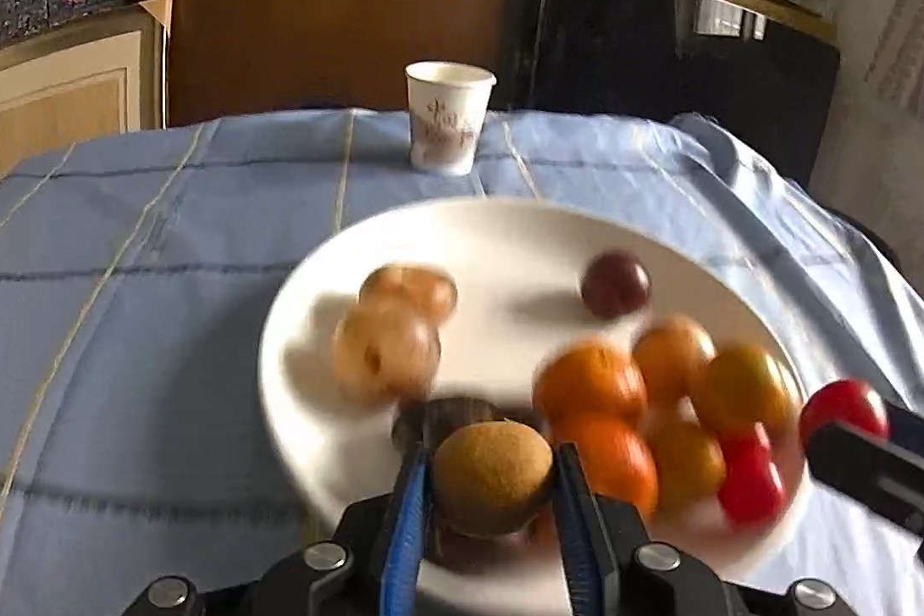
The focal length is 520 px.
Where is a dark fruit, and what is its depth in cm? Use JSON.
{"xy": [616, 287], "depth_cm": 27.2}
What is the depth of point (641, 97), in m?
1.17
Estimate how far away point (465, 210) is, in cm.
31.2
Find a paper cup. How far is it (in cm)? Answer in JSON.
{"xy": [447, 96], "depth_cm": 37.4}
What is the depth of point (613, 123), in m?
0.56
